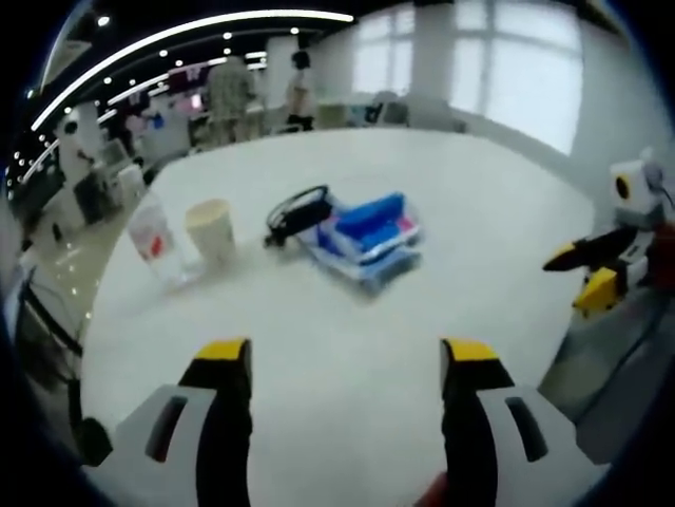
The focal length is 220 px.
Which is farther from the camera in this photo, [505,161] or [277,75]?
[277,75]

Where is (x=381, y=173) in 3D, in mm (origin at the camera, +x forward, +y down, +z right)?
(574, -203, 97)

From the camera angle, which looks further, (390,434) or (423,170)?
(423,170)

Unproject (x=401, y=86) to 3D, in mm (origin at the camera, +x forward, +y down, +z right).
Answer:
(2659, -2461, 846)

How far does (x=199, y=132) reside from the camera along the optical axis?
2.671 metres

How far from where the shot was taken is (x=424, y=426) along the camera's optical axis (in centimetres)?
14.7

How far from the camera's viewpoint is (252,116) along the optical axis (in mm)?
2342

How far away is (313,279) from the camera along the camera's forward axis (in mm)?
284

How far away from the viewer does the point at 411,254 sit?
0.301m

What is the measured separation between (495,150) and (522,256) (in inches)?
52.05

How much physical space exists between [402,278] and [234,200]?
0.382m

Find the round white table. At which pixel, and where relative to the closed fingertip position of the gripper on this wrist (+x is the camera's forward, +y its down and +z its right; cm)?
(348,327), offset (10.8, 3.4, 0.6)

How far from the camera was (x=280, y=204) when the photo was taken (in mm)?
429

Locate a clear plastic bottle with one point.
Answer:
[156,241]

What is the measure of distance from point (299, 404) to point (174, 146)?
2.425 meters

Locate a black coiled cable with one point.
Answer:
(299,214)

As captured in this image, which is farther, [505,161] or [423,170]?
[505,161]

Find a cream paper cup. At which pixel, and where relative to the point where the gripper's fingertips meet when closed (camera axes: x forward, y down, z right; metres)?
(211,229), offset (0.122, -0.075, -0.165)

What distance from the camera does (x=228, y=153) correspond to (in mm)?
745

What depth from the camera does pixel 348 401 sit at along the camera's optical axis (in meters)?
0.170

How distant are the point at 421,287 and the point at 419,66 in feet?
11.046
